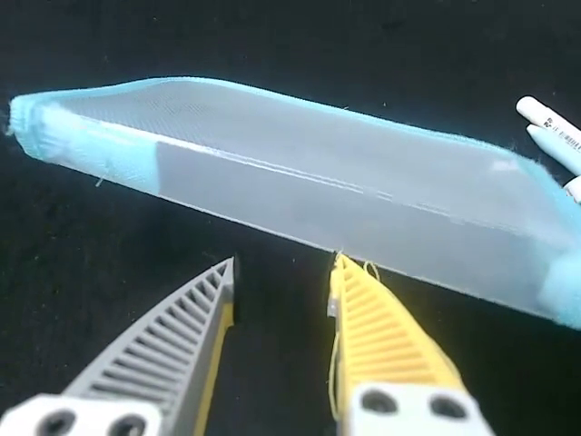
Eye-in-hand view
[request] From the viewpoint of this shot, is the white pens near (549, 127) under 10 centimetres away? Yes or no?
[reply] No
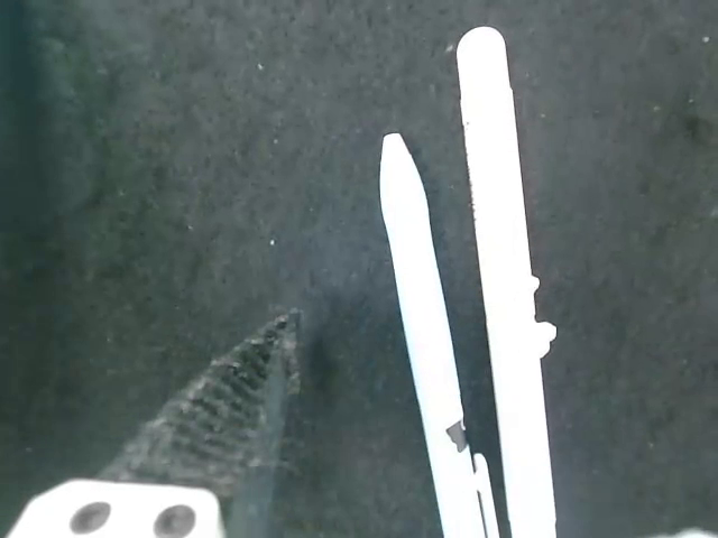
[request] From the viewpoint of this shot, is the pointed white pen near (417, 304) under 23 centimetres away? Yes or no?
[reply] Yes
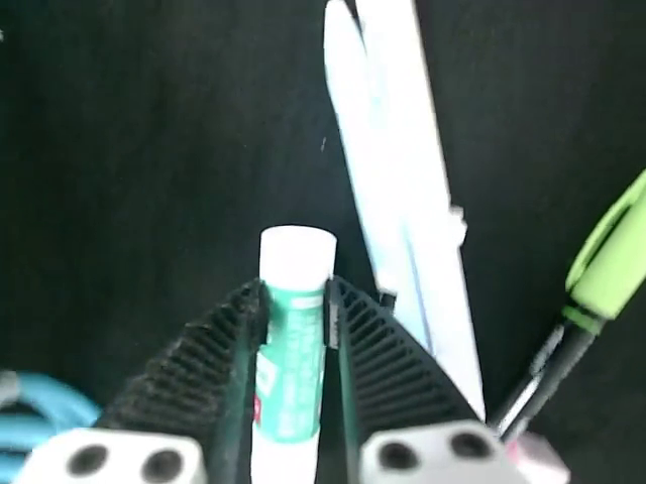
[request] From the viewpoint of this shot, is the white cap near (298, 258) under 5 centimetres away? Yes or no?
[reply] No
